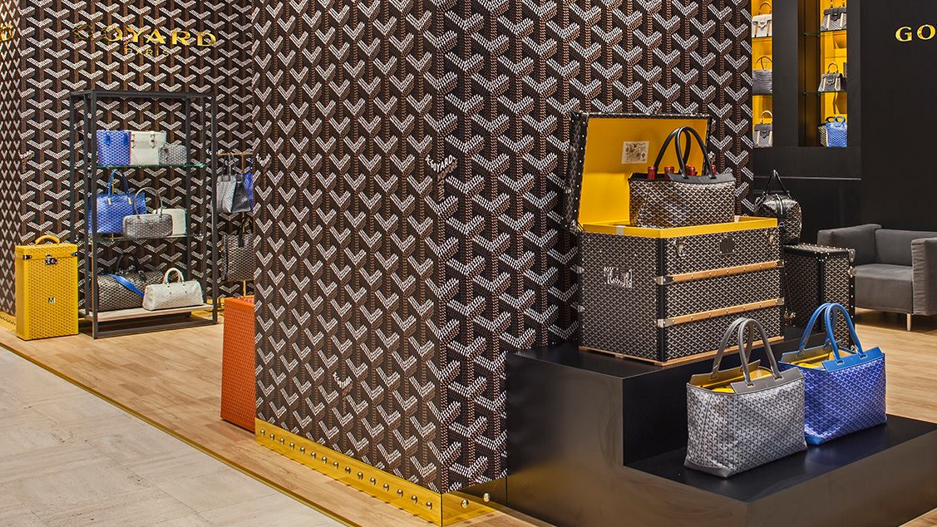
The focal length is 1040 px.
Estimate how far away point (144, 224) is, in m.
7.95
